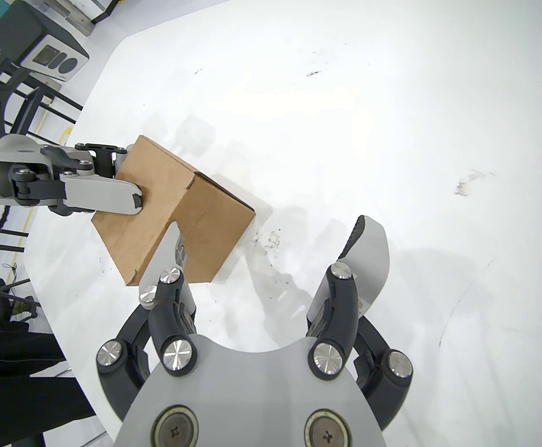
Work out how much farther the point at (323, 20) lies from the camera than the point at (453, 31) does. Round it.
approximately 6 cm
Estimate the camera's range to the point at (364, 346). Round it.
approximately 8 cm
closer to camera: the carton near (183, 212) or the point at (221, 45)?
the carton near (183, 212)
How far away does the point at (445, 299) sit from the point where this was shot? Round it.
approximately 11 cm
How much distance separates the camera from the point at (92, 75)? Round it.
approximately 220 cm
